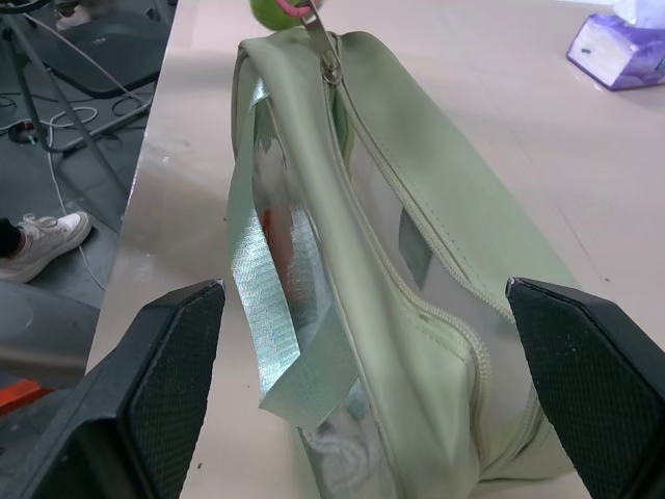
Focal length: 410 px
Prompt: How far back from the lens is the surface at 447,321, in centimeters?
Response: 11.7 cm

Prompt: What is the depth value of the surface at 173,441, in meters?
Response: 0.068 m

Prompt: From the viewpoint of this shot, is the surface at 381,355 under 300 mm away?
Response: yep

